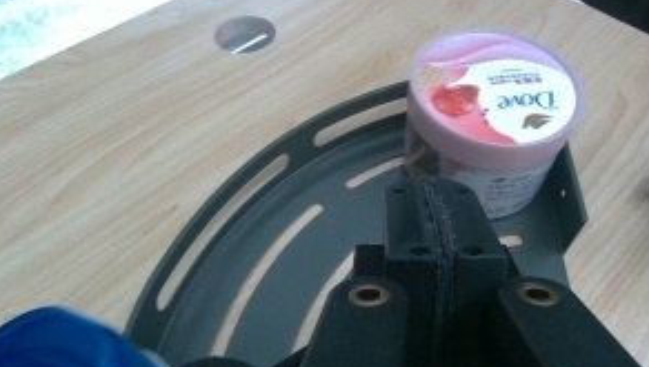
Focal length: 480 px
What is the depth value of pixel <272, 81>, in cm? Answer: About 38 cm.
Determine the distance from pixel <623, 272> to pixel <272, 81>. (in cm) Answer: They're about 28 cm apart.
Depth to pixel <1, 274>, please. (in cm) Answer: Maybe 29 cm.
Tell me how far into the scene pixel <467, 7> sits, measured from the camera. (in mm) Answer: About 428 mm from the camera.
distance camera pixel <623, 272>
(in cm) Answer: Approximately 26 cm.
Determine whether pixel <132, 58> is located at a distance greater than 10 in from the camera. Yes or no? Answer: yes
